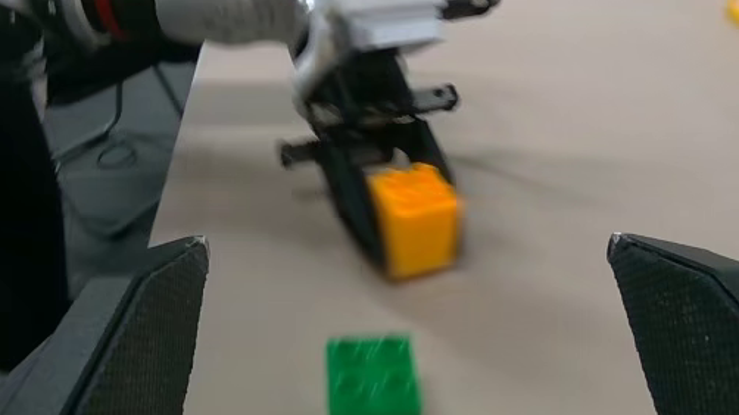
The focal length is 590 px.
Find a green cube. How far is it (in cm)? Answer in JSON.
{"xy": [374, 398], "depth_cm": 18.1}
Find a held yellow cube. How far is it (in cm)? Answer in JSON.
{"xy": [412, 221], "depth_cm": 25.0}
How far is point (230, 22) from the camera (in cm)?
32.2
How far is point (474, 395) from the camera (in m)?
0.22
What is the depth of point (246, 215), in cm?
31.5
